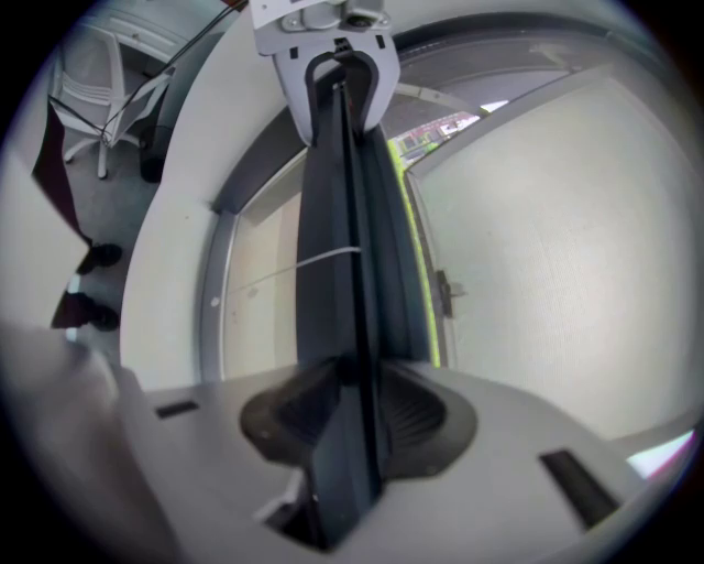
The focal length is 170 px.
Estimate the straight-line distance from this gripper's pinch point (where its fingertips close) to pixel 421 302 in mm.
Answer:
64

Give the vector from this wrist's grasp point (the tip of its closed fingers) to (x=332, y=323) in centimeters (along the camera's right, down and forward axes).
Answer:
(-1.1, -1.6, 2.3)

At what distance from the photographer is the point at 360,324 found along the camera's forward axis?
117 mm

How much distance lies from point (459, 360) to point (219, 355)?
30.31 inches

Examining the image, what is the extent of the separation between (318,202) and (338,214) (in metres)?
0.05

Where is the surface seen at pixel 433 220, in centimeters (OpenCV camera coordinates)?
(21.8, -15.7, 42.0)

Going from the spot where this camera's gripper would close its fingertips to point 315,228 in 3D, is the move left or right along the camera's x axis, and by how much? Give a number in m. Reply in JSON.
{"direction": "left", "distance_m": 0.033}

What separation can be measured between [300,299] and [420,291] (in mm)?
110

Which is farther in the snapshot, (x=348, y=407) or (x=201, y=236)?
(x=201, y=236)

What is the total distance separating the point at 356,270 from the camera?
127mm

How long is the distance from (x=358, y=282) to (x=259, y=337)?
63.0 centimetres

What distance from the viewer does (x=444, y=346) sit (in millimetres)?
328

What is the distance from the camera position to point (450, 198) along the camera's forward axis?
38.7 cm

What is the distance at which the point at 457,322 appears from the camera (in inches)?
13.27

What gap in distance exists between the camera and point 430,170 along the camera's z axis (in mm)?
436

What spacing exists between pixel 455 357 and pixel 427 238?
29.5cm

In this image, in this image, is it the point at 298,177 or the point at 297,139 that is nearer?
the point at 297,139

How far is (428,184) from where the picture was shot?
446 mm

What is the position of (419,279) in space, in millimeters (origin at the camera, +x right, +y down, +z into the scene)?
(45, 1, 112)

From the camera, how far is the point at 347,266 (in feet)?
0.41

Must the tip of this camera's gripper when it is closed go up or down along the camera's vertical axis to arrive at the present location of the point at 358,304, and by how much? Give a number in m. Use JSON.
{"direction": "up", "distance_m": 0.033}

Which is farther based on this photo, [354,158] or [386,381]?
[354,158]

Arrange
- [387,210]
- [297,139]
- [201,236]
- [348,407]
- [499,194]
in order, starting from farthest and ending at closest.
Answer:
[201,236] → [297,139] → [499,194] → [387,210] → [348,407]

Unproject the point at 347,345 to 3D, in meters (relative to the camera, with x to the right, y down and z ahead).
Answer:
(-0.006, 0.049, 0.114)

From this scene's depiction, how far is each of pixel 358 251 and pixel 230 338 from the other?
735 millimetres

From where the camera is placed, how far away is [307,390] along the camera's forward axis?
0.07 m

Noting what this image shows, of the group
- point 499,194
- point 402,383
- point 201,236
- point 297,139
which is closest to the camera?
point 402,383
